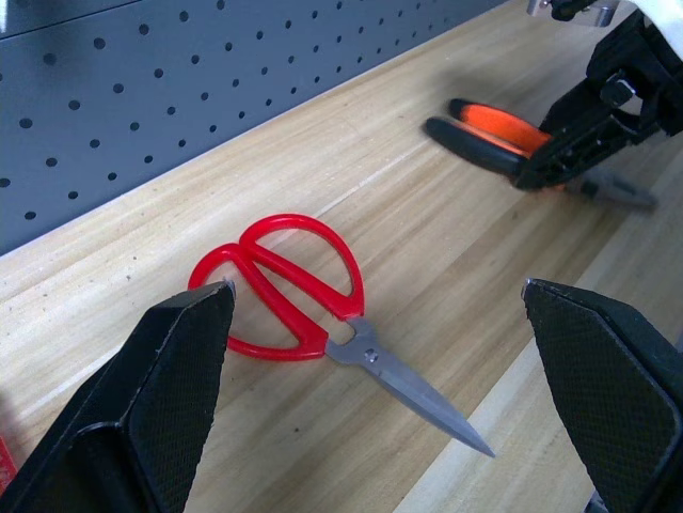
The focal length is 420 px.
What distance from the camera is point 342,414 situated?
0.19 metres

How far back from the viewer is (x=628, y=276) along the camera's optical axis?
0.24m

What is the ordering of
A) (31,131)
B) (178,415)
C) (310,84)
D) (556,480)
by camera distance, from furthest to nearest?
(310,84) → (31,131) → (556,480) → (178,415)

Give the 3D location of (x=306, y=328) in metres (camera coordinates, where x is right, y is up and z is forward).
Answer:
(-0.017, -0.035, 0.211)

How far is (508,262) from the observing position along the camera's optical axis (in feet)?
0.80

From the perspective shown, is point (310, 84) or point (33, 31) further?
point (310, 84)

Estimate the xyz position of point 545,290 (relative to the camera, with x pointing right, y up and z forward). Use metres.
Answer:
(0.046, -0.007, 0.094)

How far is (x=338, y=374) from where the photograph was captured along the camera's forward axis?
0.20 metres

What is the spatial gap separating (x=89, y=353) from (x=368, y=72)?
0.30m

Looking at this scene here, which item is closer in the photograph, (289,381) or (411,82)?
(289,381)

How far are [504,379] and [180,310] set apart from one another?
0.570 ft

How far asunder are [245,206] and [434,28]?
11.28 inches

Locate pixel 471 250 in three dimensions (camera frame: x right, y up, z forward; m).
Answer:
(0.076, 0.005, 0.248)

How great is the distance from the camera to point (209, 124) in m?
0.30

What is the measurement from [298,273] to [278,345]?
42 mm

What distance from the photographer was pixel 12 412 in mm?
181

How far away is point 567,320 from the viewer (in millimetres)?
84

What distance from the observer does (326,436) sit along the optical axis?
0.18 meters

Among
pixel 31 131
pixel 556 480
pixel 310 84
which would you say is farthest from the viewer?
pixel 310 84

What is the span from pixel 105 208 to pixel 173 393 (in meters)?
0.23

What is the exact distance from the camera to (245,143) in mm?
302

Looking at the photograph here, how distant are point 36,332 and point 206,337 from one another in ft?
0.56

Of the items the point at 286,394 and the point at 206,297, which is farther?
the point at 286,394
